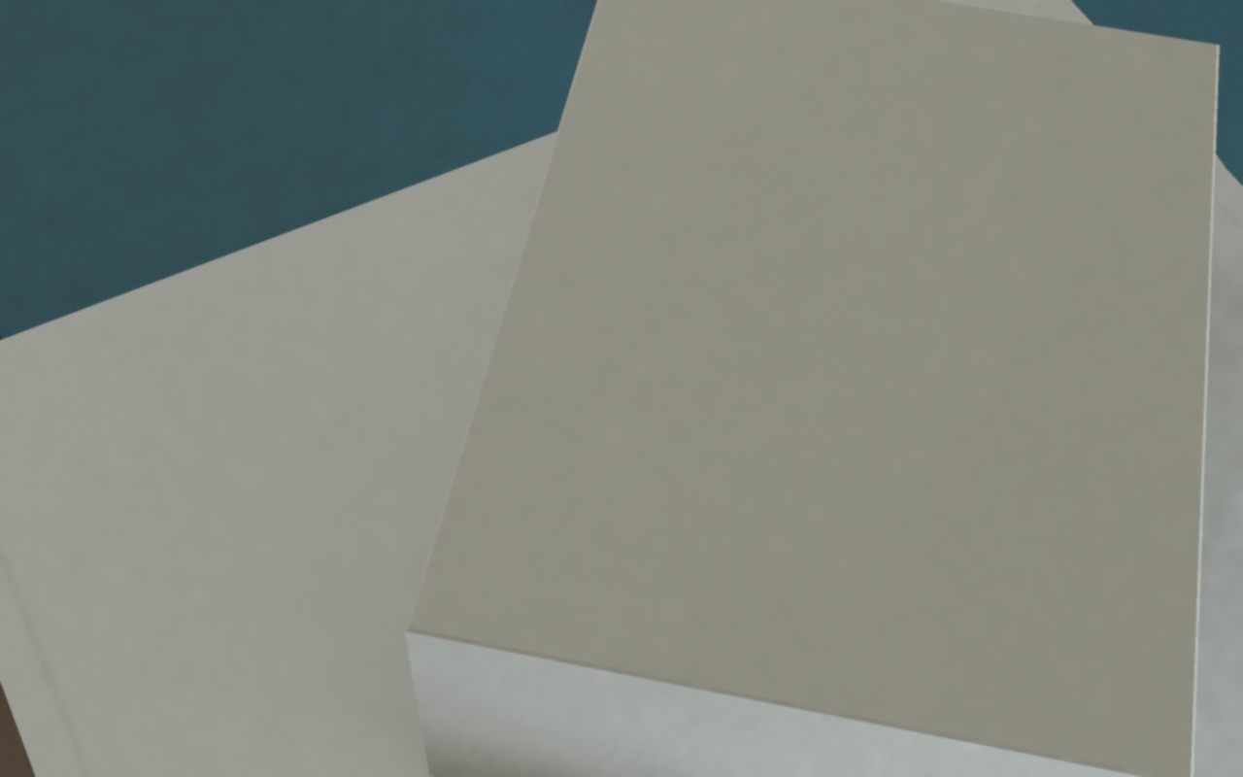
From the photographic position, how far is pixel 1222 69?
2.558 metres

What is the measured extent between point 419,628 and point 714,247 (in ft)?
0.414

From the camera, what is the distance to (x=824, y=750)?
41.0 centimetres

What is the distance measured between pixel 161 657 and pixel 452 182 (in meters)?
0.178

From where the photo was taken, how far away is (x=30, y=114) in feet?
8.112

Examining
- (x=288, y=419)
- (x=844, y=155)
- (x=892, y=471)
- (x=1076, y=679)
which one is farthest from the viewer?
(x=288, y=419)

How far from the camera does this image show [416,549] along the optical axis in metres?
0.507

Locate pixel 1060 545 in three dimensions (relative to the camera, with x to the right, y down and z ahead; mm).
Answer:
(99, 35, 419)

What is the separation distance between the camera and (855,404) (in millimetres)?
440

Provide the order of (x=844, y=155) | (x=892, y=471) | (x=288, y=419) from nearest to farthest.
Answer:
(x=892, y=471), (x=844, y=155), (x=288, y=419)

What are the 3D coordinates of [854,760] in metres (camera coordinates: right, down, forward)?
(0.051, 0.082, 0.412)

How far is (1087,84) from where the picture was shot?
50.0cm

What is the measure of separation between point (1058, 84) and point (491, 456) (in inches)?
7.46

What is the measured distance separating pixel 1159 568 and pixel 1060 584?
23 mm

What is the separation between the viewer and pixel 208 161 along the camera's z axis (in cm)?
243.1

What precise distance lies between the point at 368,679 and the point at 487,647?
9.2 centimetres

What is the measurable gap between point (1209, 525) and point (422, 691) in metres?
0.228

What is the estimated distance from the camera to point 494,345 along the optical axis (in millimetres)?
448

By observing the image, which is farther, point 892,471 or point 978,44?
point 978,44

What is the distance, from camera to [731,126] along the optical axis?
48.9 cm

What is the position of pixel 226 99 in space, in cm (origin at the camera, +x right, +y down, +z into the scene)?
(-52.8, -38.7, 249.4)

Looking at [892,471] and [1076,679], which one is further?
[892,471]
